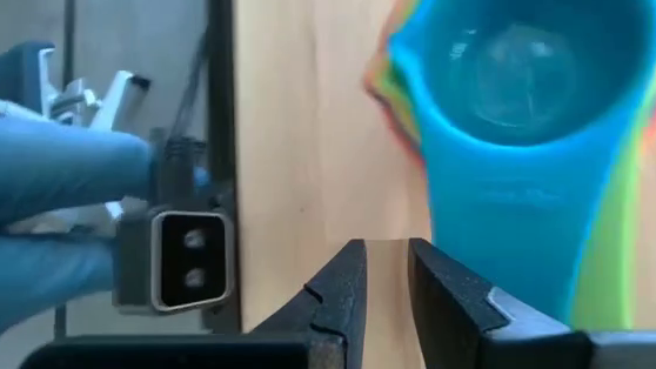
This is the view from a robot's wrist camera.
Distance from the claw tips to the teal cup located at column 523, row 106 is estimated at 2.3 inches.
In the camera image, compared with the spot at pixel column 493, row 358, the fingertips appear higher.
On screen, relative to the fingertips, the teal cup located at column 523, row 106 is higher.
